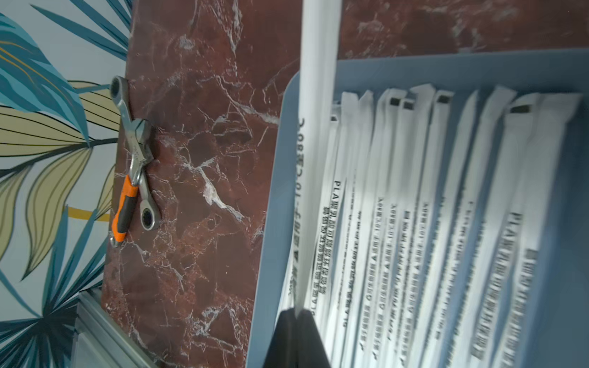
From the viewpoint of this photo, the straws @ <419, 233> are 16.8 cm away.
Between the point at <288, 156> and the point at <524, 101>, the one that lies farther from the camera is the point at <288, 156>.
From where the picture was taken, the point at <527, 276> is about 14.2 cm away.
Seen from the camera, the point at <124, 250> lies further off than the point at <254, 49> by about 12.9 cm.
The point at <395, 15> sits 18.4 cm from the camera.
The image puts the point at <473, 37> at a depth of 15.9 cm.
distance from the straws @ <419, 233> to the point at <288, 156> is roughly 11.9 cm
